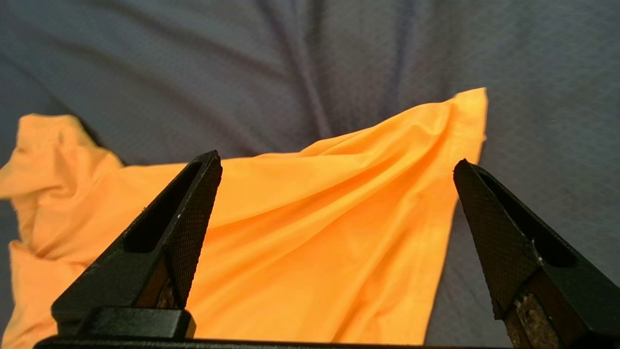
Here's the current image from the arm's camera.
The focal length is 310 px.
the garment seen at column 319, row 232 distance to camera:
11 inches
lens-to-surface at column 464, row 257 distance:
10 inches
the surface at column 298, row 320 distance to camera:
11 inches
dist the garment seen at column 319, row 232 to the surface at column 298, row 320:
3 inches
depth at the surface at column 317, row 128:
11 inches
